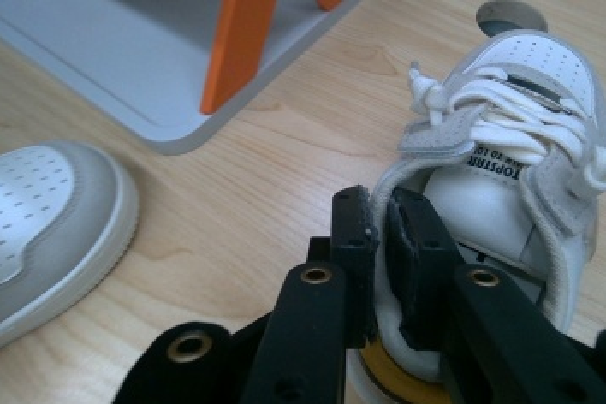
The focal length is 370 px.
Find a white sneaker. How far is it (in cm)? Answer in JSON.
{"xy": [60, 196], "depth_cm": 14.7}
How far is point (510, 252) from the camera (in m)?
0.09
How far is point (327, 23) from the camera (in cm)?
24.3
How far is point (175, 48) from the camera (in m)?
0.22
